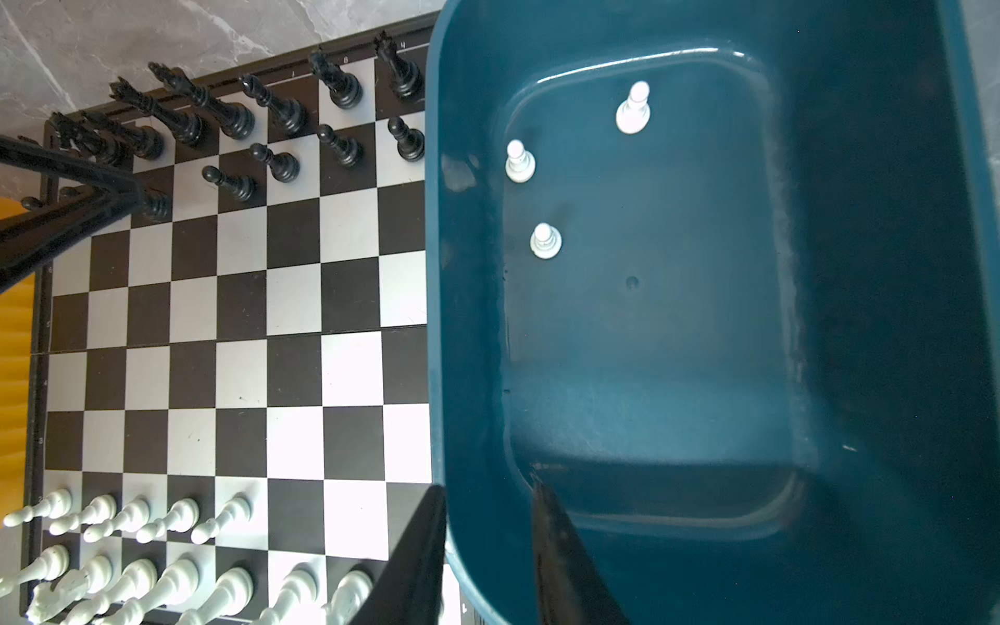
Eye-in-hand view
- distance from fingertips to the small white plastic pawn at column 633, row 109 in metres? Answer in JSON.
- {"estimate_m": 0.172}
